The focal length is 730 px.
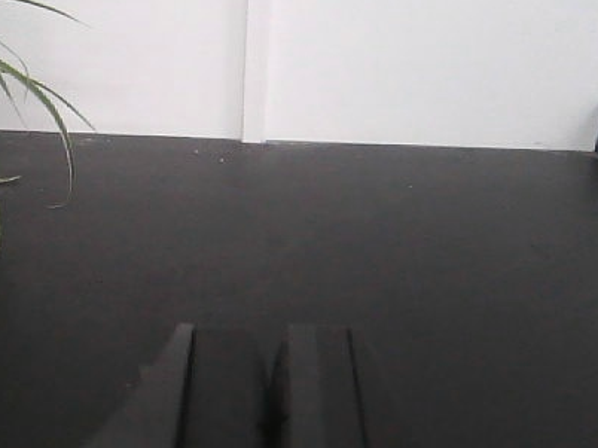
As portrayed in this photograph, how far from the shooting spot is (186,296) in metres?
0.524

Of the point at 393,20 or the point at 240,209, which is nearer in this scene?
the point at 240,209

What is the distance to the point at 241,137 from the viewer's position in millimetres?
877

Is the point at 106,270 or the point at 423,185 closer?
the point at 106,270

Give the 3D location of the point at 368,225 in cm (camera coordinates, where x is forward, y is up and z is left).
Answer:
(66.6, -0.1, -6.3)

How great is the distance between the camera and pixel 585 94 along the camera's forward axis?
0.911m

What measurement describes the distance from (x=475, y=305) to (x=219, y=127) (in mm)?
438

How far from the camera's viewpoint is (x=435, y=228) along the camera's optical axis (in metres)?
0.667

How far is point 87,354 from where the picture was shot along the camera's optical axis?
0.449 m

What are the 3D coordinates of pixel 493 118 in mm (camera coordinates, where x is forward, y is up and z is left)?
(910, 130, -239)

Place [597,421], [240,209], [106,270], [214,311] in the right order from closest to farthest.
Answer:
[597,421]
[214,311]
[106,270]
[240,209]

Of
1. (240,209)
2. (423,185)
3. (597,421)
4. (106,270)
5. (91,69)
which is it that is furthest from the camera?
(91,69)

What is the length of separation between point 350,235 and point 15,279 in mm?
275

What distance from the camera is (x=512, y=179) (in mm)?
803

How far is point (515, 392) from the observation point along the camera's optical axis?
44.6 cm

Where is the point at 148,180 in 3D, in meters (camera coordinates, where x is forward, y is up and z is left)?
(0.731, 0.043, 0.150)

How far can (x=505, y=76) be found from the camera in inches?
35.06

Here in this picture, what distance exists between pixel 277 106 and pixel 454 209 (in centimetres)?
26.9

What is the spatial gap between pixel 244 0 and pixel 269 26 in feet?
0.133

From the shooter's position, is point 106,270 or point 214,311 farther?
point 106,270

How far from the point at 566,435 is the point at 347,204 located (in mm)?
341

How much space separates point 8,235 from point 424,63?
51.7 cm

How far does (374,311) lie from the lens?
0.523 m
